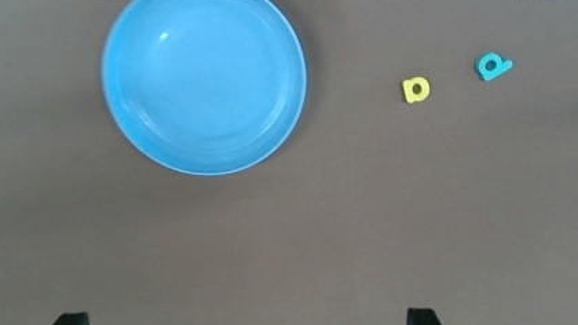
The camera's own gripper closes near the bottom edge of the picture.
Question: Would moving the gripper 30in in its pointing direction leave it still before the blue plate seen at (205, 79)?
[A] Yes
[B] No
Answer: [B] No

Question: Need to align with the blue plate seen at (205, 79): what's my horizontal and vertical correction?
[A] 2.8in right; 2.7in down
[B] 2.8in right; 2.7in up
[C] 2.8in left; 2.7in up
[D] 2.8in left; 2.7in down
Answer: [C] 2.8in left; 2.7in up

